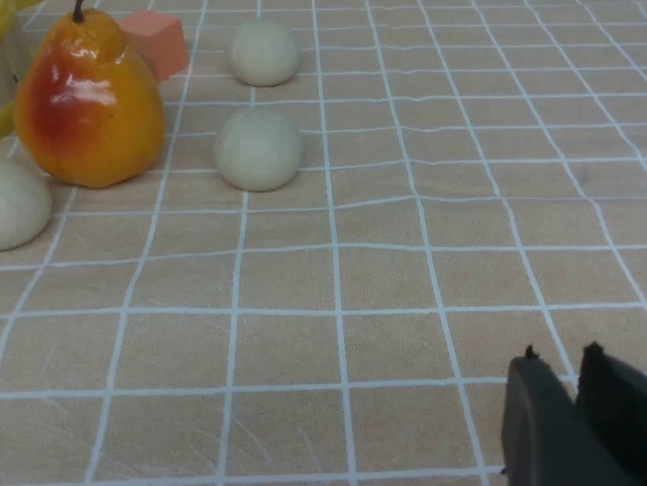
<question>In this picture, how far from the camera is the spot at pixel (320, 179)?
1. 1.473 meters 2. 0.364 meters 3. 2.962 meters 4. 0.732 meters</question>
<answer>2.</answer>
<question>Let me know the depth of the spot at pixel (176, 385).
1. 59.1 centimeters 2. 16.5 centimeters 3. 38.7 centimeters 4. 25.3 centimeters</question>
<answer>4.</answer>
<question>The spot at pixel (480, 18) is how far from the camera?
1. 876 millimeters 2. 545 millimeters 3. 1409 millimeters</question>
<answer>2.</answer>
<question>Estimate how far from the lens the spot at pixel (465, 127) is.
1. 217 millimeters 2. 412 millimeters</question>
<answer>2.</answer>
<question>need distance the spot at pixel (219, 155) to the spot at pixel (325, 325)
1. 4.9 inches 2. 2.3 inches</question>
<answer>1.</answer>
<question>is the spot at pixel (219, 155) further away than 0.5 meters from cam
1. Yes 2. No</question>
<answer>2.</answer>
